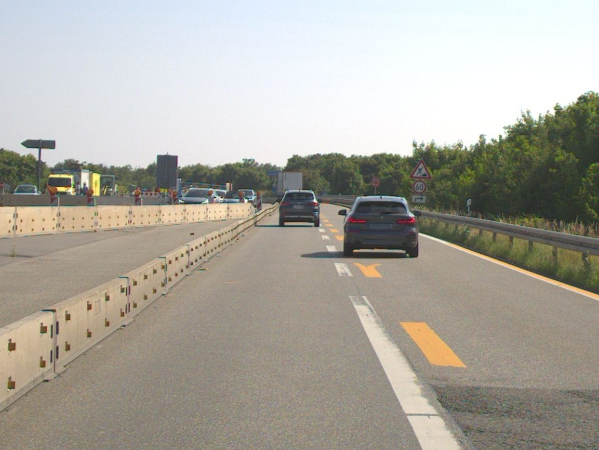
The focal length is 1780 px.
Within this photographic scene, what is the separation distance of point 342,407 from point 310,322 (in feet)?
26.5

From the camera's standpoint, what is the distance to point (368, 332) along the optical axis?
19.2 m

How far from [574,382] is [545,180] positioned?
54729 millimetres

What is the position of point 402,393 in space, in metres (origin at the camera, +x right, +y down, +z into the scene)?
(0.77, 1.25, 13.39)

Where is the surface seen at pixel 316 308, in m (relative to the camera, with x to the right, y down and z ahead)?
(0.22, 1.06, 22.83)

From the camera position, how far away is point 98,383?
13842 millimetres

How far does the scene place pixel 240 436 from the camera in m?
10.9

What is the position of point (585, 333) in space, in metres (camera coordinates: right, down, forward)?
(3.20, 1.21, 19.89)

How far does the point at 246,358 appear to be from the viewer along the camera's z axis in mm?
16128

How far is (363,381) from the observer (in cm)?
1424

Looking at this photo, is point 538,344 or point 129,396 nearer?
point 129,396

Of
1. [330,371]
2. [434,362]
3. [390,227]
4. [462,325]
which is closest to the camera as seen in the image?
[330,371]

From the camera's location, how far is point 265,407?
40.8ft

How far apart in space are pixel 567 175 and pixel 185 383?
5556 centimetres

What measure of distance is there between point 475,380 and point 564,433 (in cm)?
311

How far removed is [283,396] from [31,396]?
1.84 m

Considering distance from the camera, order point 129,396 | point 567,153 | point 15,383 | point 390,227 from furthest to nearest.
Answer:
point 567,153, point 390,227, point 129,396, point 15,383

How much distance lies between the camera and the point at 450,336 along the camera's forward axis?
19.0 metres

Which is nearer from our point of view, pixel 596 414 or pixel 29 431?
pixel 29 431

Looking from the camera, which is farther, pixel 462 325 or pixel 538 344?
pixel 462 325

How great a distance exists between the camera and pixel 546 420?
1210cm

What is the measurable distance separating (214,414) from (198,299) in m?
12.8

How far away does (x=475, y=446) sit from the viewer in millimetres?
10659
